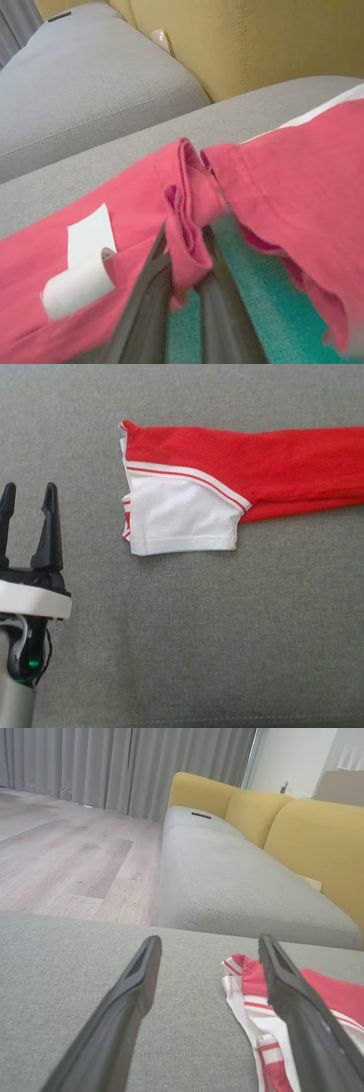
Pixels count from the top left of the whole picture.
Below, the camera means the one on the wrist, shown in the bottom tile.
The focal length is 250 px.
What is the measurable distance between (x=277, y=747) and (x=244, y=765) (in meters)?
0.975

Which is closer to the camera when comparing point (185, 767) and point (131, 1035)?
point (131, 1035)

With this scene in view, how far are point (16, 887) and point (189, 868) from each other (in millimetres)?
838

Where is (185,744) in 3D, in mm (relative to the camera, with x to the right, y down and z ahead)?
(52, -2082, 3174)

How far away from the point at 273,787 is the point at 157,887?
1698 millimetres

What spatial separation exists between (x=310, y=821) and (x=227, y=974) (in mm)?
1119

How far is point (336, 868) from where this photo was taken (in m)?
0.888

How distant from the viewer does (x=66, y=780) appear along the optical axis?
10.809 feet

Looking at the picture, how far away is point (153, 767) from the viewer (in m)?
3.278

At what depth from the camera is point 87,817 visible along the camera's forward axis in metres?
2.814

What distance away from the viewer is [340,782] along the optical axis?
55.48 inches

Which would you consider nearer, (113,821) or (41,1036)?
(41,1036)

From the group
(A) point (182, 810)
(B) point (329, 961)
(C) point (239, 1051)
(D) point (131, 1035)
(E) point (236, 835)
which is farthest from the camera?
(A) point (182, 810)

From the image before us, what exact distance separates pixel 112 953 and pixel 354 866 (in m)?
0.869

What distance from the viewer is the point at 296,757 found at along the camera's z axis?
1980 millimetres

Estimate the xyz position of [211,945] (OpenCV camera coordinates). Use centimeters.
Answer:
(4.6, 5.5, 36.8)

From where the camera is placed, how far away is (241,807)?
217.2 cm

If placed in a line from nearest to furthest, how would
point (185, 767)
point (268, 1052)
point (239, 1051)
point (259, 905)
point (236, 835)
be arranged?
point (268, 1052)
point (239, 1051)
point (259, 905)
point (236, 835)
point (185, 767)

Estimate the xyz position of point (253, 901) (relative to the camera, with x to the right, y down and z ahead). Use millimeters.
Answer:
(183, -23, 623)

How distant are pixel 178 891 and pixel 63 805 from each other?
296.9cm

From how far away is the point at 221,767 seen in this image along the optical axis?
10.845 ft

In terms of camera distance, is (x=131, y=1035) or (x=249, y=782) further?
(x=249, y=782)

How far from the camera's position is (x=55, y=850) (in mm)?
1672
